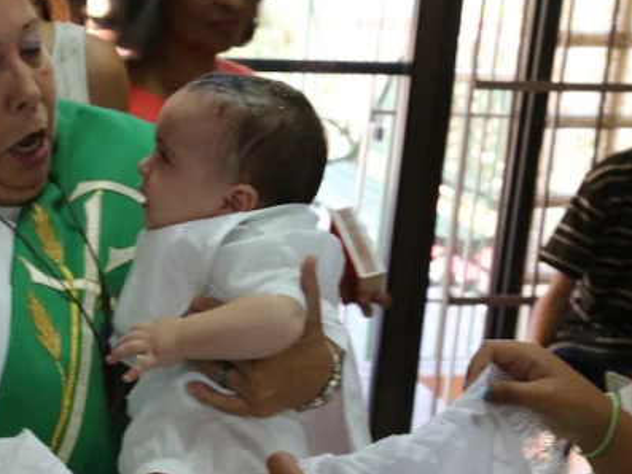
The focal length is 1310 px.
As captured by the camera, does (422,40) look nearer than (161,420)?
No

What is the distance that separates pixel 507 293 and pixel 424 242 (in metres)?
0.33

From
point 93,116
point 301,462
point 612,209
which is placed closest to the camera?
point 301,462

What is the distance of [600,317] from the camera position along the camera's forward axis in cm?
333

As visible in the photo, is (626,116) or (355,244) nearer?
(355,244)

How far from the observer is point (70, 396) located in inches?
49.4

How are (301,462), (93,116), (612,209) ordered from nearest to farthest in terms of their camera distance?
(301,462) → (93,116) → (612,209)

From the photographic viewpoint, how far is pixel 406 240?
3.54 meters

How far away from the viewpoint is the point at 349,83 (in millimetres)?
3444

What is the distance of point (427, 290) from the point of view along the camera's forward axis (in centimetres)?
360

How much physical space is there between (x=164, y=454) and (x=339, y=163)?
234 cm

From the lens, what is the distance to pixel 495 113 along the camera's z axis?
3571 millimetres

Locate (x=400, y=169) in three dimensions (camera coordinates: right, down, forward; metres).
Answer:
(0.22, -0.18, 3.47)

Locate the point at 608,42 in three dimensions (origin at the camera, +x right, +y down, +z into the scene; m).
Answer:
(0.77, -0.52, 3.58)

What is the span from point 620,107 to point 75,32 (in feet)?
7.29

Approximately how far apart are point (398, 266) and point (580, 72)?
27.9 inches

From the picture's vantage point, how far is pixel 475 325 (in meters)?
3.77

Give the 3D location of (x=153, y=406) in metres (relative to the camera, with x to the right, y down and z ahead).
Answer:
(-0.16, 0.17, 1.30)

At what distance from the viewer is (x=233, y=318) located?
128 cm

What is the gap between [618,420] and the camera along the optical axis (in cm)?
143

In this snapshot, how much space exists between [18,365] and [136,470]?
6.2 inches

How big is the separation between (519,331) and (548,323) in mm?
441
